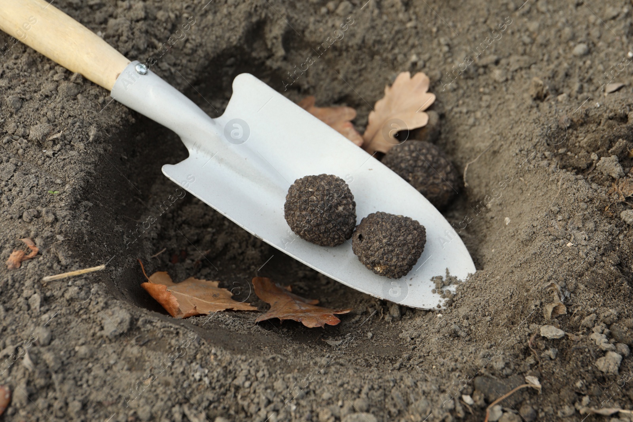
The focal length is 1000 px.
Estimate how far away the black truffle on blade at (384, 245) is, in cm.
49.6
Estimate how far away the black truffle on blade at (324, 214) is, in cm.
50.0
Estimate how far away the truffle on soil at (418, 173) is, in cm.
54.4
